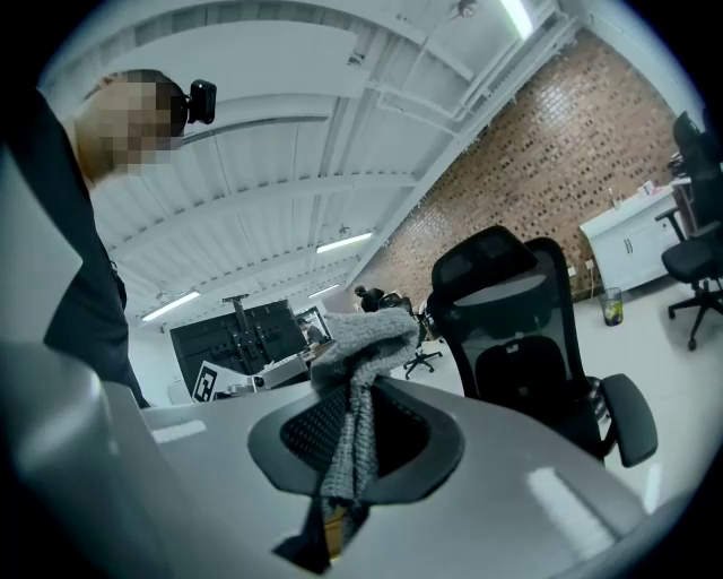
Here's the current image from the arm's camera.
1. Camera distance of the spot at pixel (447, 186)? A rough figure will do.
232 cm
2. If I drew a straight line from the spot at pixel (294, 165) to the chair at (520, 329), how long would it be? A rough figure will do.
228 cm
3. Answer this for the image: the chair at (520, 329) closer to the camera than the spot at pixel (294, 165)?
yes
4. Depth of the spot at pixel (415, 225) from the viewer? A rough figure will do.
317 cm
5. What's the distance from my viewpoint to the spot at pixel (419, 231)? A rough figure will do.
314 cm
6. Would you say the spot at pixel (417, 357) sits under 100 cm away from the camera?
no
